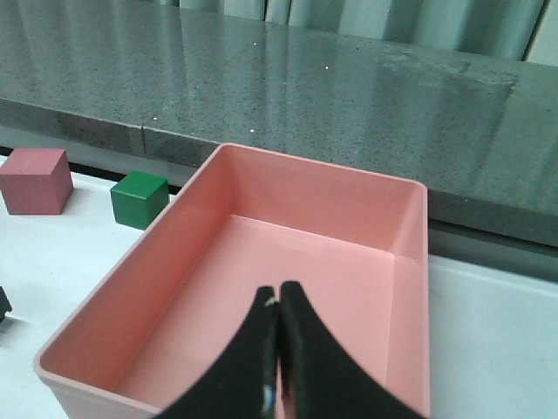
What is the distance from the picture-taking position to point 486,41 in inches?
37.87

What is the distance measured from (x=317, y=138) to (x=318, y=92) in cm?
16.1

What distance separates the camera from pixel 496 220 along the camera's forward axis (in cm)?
46.8

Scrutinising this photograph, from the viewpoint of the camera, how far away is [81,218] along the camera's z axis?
20.66 inches

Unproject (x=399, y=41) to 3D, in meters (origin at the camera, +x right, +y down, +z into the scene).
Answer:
(0.276, -0.374, 1.012)

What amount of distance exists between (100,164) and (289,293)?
21.47 inches

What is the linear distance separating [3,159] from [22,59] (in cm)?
17.9

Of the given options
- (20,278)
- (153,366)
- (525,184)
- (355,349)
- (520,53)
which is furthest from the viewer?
(520,53)

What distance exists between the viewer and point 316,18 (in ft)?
3.32

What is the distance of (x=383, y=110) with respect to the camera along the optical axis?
64.4 cm

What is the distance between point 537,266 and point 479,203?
112 mm

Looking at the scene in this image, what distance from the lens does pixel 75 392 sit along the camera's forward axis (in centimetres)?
25.4

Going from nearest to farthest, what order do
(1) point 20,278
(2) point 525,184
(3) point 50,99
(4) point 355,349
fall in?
(4) point 355,349, (1) point 20,278, (2) point 525,184, (3) point 50,99

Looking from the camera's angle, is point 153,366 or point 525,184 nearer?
point 153,366

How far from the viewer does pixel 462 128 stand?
2.013 feet

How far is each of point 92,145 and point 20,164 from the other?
8.8 cm

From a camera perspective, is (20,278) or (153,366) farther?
(20,278)

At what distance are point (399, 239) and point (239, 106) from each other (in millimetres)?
289

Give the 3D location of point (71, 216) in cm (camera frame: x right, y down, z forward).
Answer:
(-25.8, 2.0, 52.7)

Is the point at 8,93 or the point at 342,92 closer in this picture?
the point at 8,93

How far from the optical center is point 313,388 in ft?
0.23

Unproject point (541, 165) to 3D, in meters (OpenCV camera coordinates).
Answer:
(0.323, -0.044, 0.536)

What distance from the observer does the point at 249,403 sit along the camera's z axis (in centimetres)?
6.4
